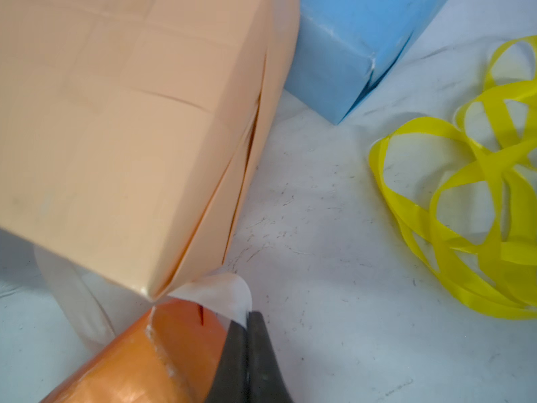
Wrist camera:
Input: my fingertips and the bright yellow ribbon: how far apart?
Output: The straight-line distance between the gripper tips and the bright yellow ribbon is 8.3 inches.
